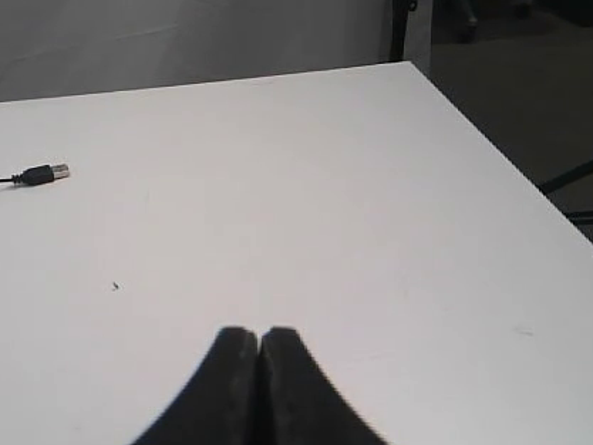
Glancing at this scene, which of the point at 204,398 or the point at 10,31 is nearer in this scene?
the point at 204,398

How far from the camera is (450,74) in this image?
2.508 meters

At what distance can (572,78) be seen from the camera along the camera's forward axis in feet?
8.094

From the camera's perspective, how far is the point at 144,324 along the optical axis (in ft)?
1.225

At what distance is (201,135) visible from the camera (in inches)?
21.83

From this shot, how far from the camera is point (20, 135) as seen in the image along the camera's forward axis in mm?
555

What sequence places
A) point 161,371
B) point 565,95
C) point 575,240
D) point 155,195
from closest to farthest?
point 161,371 < point 575,240 < point 155,195 < point 565,95

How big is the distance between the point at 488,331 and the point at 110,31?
809mm

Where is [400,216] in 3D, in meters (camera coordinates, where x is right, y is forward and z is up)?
(0.067, 0.458, 0.004)

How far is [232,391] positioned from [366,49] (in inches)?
41.26

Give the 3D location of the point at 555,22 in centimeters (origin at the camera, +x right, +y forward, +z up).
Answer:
(104.2, 293.3, 81.2)

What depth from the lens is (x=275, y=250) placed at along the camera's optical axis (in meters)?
0.428

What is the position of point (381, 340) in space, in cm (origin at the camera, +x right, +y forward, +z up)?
(4.3, 36.3, -6.0)

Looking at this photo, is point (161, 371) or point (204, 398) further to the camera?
point (161, 371)

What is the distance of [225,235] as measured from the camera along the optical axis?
441mm

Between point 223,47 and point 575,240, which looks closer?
point 575,240

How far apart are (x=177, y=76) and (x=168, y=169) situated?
588 millimetres

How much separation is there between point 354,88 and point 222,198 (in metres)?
0.208

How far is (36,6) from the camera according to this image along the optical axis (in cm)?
96.5

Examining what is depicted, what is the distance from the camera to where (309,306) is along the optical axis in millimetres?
385

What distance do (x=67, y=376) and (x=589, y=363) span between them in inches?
10.01

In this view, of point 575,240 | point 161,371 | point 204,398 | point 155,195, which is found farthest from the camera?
point 155,195

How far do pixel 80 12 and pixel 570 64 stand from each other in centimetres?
204.2
